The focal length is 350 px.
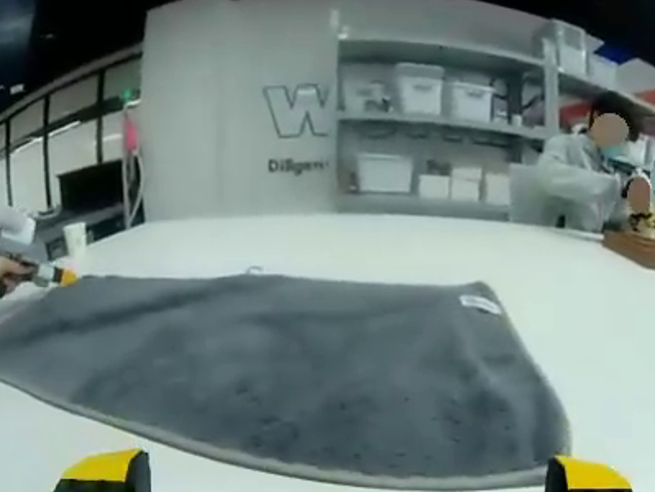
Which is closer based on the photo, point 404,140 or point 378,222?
point 378,222

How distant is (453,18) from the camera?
2.416m

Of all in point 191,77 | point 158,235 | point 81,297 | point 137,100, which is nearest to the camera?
point 81,297

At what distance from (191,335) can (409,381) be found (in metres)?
0.226

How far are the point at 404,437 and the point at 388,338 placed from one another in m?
0.133

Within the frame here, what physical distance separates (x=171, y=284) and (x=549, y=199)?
136.2 centimetres

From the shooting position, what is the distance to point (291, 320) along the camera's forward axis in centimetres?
36.7

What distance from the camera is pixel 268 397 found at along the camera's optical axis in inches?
9.49

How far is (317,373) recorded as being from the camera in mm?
272

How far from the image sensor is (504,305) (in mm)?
417

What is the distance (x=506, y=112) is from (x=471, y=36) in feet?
2.435

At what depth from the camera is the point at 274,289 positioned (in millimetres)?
453

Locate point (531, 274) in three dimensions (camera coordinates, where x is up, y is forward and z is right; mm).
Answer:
(-40, 553, 369)

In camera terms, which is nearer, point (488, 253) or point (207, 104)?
point (488, 253)

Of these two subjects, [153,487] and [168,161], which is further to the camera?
[168,161]

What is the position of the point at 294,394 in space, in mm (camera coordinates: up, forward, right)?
(-112, 245, -26)

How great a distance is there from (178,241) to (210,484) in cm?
75.8

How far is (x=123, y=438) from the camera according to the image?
19.1 cm

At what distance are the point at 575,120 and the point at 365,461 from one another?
3.404 m

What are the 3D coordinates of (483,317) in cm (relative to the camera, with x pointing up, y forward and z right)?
(-7.7, 36.2, 17.8)

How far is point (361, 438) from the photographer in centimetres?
19.8

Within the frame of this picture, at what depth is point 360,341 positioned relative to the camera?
1.054ft

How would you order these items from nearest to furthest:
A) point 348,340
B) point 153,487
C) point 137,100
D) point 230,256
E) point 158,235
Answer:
point 153,487, point 348,340, point 230,256, point 158,235, point 137,100
